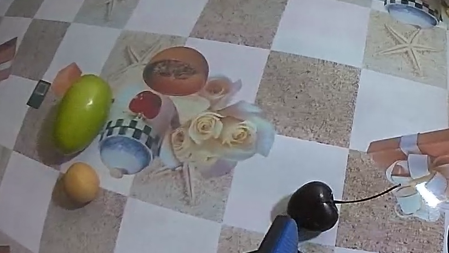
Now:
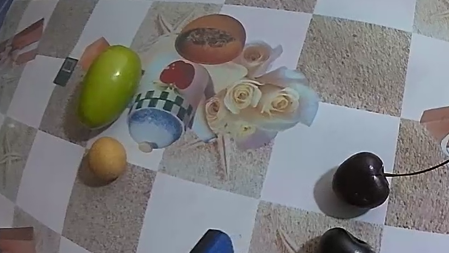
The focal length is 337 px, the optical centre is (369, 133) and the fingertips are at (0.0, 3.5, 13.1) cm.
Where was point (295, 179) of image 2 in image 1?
[253, 205]
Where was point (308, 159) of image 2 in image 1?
[265, 187]
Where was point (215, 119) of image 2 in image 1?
[180, 148]
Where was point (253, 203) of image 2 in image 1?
[217, 227]
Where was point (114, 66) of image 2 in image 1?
[87, 96]
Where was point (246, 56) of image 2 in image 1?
[208, 89]
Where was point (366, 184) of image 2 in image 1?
[316, 210]
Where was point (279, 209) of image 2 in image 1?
[240, 232]
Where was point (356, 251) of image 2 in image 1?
out of view
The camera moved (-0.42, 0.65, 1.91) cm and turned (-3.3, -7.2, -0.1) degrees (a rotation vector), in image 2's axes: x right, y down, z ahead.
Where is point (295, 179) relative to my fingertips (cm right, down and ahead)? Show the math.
Match in image 1: (253, 205)
Lens distortion: small
Without the rotation = (253, 205) rotated by (3.3, 7.2, 0.1) degrees = (299, 183)
Parallax in x = 299 − 295 = 4 px, too small to triangulate
Depth by eye ≈ 17.3 cm
Right of the camera = (x − centre x) × depth / focal length = (295 − 369) × 17.3 / 337 = -3.8 cm
Down from the camera = (y − centre y) × depth / focal length = (179 − 133) × 17.3 / 337 = 2.4 cm
Offset = (right, down, depth) − fingertips = (-3.8, 2.4, 17.3) − (0.0, 3.5, 13.1) = (-3.8, -1.1, 4.2) cm
Would closing now pinch that exact spot? no
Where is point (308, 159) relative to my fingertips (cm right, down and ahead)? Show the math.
Match in image 1: (265, 187)
Lens distortion: small
Without the rotation = (265, 187) rotated by (3.3, 7.2, 0.1) degrees = (310, 166)
Parallax in y = 166 − 159 = 7 px, too small to triangulate
Depth by eye ≈ 17.7 cm
Right of the camera = (x − centre x) × depth / focal length = (308 − 369) × 17.7 / 337 = -3.2 cm
Down from the camera = (y − centre y) × depth / focal length = (159 − 133) × 17.7 / 337 = 1.4 cm
Offset = (right, down, depth) − fingertips = (-3.2, 1.4, 17.7) − (0.0, 3.5, 13.1) = (-3.2, -2.1, 4.6) cm
Would closing now pinch that exact spot? no
